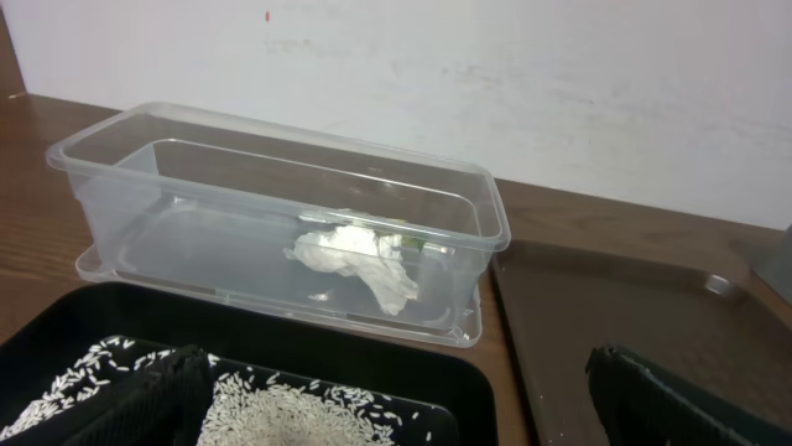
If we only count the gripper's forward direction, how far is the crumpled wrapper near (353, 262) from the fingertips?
7.1 in.
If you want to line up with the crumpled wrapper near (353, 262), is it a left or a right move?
Left.
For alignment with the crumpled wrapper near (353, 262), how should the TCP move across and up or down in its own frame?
Left 1.3 in / down 3.2 in.
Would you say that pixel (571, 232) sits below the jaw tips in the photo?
No.
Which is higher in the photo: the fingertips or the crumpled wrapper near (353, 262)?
The crumpled wrapper near (353, 262).
